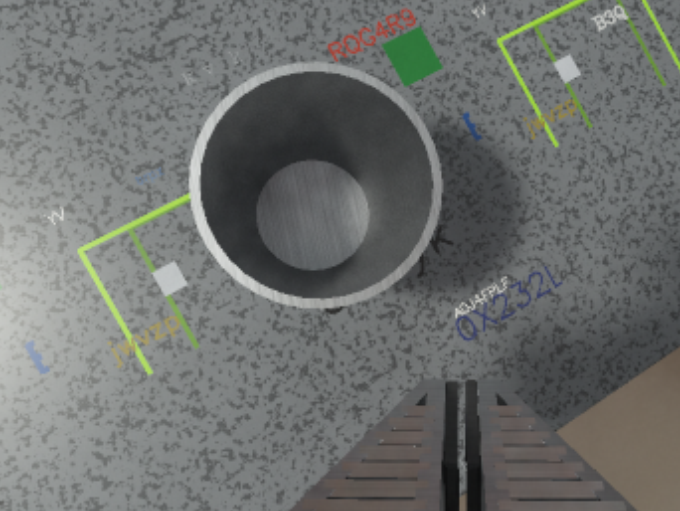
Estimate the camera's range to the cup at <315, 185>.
285 mm
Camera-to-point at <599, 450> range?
574 mm
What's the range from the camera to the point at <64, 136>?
284 mm
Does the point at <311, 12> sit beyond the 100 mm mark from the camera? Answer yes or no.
yes
